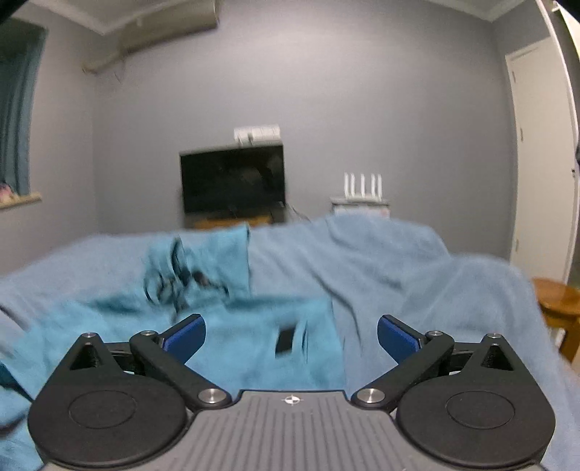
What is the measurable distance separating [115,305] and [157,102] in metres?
2.23

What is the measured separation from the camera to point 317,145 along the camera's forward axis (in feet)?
6.42

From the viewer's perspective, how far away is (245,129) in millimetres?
2007

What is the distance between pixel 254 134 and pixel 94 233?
1856 mm

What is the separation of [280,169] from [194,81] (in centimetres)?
115.5

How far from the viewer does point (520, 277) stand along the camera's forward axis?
34.8cm

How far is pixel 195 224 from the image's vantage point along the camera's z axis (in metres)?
2.19

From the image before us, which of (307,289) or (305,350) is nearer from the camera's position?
(305,350)

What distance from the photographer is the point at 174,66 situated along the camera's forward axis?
186.1 centimetres

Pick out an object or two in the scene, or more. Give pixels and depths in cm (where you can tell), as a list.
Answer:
- white door [537,152]
- blanket [417,275]: 49.8 cm
- wooden stool [558,301]
- hoodie [247,326]: 45.5 cm

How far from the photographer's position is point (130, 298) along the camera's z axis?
53.1cm

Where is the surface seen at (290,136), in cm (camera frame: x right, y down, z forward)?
(-0.9, -89.2, 196.5)

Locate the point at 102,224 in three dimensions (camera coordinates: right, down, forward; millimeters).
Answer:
(-1928, -267, 2262)

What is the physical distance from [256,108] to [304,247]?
1.60 meters

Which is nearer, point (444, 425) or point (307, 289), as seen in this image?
point (444, 425)

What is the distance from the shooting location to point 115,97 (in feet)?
6.37

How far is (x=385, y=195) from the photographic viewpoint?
197.0 cm

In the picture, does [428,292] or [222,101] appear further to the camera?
[222,101]
